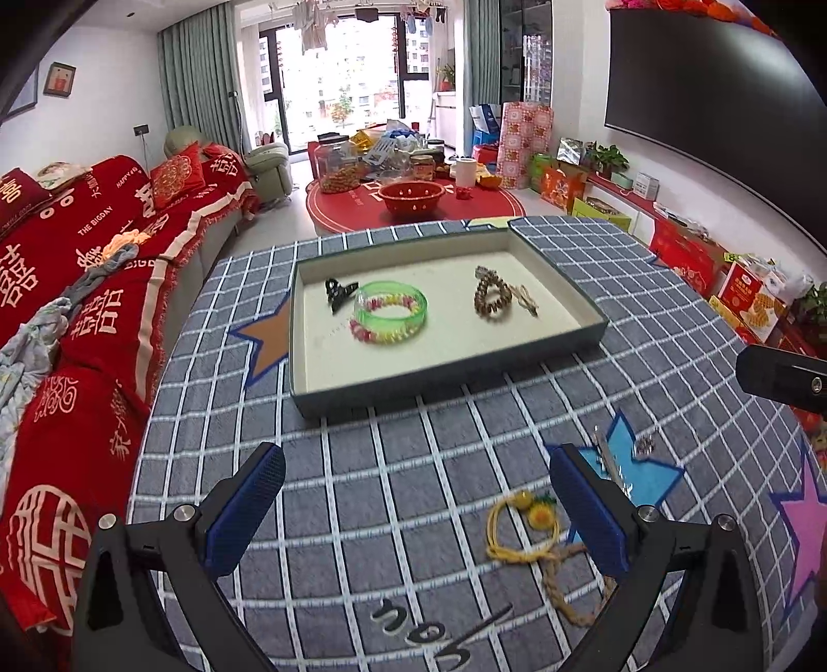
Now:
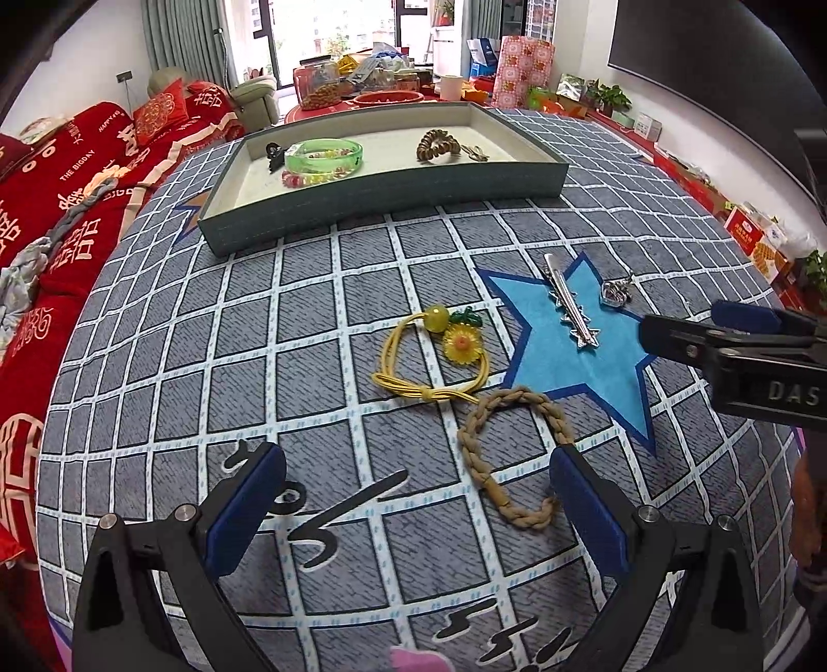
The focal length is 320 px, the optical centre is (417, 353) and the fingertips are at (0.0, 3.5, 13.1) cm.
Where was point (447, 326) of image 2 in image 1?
[531, 505]
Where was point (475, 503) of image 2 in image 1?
[553, 616]
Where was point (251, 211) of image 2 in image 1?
[348, 392]
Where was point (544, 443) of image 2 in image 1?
[594, 573]
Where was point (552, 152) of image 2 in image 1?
[594, 304]
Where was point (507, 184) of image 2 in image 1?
[560, 347]
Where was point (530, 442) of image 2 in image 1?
[585, 574]
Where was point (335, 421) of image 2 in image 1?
[459, 580]
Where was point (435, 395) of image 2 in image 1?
[528, 558]
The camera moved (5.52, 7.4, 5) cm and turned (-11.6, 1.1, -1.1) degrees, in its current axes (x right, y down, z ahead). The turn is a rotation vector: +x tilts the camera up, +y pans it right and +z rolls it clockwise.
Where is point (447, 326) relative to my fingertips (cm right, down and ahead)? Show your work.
Match in image 1: (531, 505)
Lens distortion: too large to triangulate
Depth by eye ≈ 15.0 cm
Right of the camera = (x − centre x) × depth / focal length = (447 − 417) × 15.0 / 320 = 1.4 cm
Down from the camera = (y − centre y) × depth / focal length = (326 − 353) × 15.0 / 320 = -1.3 cm
From the fingertips = (right, down, depth) − fingertips = (1.4, -1.3, 15.0) − (0.0, 3.5, 13.1) = (1.4, -4.8, 1.9) cm
Would closing now pinch that exact spot? no
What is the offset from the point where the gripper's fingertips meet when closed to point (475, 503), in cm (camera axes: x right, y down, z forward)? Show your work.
Match in image 1: (553, 616)
Lens distortion: too large to triangulate
Depth by eye ≈ 11.3 cm
Right of the camera ≈ 2.2 cm
Down from the camera ≈ 5.8 cm
From the fingertips = (right, down, depth) − fingertips = (2.2, 5.8, 11.3) − (0.0, 3.5, 13.1) = (2.2, 2.3, -1.8) cm
Would closing now pinch that exact spot? maybe
